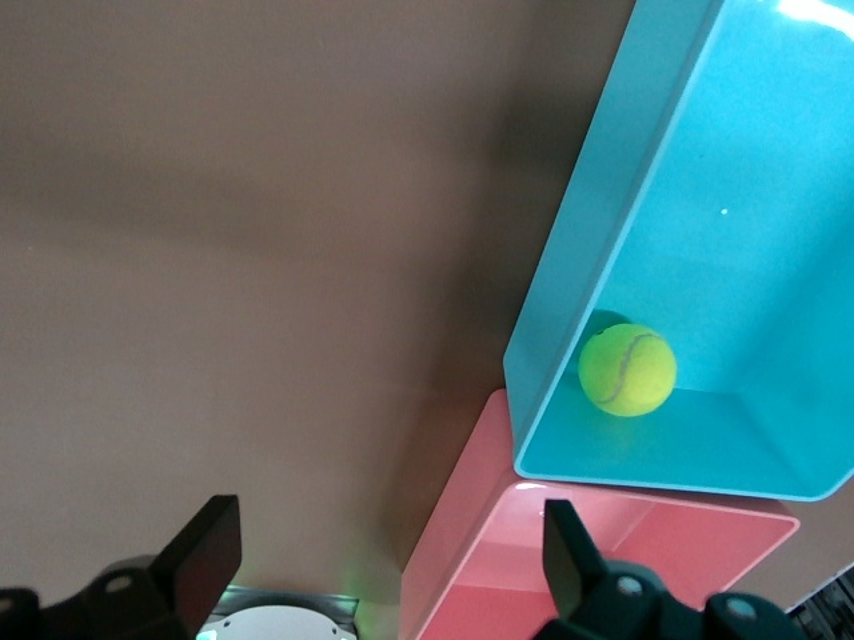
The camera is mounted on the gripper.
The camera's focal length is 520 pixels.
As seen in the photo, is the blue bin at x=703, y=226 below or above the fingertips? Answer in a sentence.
The blue bin at x=703, y=226 appears above the fingertips in the photo.
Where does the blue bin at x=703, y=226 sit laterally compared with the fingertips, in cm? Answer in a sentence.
The left-right offset of the blue bin at x=703, y=226 with respect to the end effector is 19.7 cm to the right.
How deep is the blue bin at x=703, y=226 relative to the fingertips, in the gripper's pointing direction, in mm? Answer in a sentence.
The along-axis distance from the fingertips to the blue bin at x=703, y=226 works out to 194 mm.
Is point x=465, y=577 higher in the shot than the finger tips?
No.
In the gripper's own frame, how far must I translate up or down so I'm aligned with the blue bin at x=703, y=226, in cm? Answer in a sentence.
The gripper's vertical error to the blue bin at x=703, y=226, expressed in its own frame, is 10.3 cm up.
